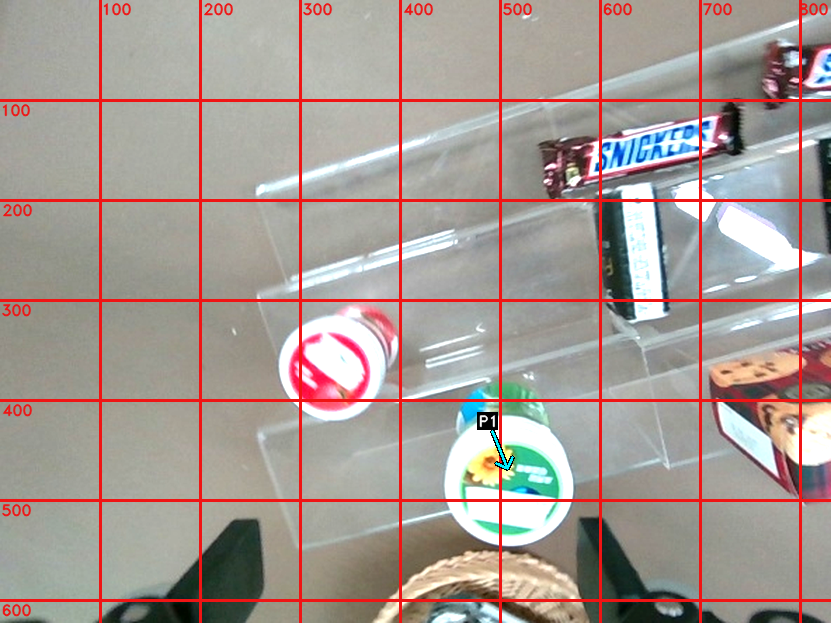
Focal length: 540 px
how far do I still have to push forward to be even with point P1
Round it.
about 7 cm
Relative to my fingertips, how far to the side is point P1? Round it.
3 cm right
